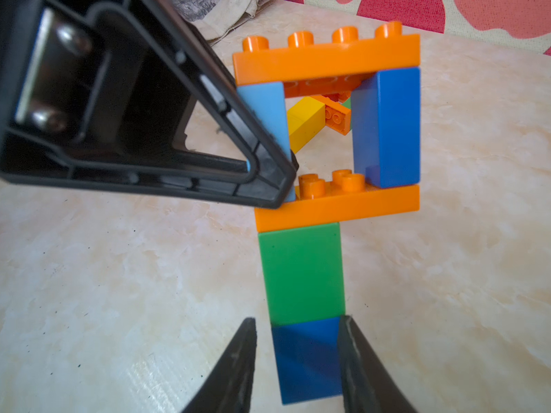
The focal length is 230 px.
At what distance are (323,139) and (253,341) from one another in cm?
24.8

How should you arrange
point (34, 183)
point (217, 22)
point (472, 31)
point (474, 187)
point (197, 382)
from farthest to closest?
point (217, 22) > point (472, 31) > point (474, 187) > point (197, 382) > point (34, 183)

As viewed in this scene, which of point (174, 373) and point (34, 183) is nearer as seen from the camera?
point (34, 183)

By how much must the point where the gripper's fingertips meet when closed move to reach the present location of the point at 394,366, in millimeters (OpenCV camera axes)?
(79, 61, 70)

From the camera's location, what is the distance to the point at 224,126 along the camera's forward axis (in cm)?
6.5

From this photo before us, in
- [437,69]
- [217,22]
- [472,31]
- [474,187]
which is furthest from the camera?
[217,22]

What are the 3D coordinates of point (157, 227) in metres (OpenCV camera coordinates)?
(-0.130, 0.021, 0.270)

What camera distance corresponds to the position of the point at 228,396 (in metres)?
0.067

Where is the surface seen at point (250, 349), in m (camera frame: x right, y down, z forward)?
(-0.008, 0.047, 0.084)

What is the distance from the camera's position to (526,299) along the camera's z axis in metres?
0.167

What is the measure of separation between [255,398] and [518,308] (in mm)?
210

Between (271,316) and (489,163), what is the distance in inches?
11.28

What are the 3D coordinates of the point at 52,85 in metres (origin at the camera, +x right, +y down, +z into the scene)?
(-0.052, -0.026, 0.058)

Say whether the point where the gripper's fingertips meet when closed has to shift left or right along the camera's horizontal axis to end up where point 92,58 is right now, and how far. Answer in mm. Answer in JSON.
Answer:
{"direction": "left", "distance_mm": 54}

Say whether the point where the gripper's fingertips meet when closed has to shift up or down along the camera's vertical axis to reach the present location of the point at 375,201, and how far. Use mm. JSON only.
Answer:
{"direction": "up", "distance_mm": 49}

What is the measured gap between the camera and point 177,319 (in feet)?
0.705

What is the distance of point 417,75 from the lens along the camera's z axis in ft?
0.243

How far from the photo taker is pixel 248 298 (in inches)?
8.30

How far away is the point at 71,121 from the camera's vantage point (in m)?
0.063

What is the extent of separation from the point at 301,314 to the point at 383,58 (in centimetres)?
8.8

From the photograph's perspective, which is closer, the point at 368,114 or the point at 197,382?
the point at 368,114

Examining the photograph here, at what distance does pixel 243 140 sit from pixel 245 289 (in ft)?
0.569

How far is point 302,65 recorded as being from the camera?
2.75 inches

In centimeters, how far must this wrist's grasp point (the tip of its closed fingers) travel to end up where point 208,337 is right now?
13.5

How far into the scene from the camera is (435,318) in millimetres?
175

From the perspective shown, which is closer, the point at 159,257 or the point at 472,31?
the point at 159,257
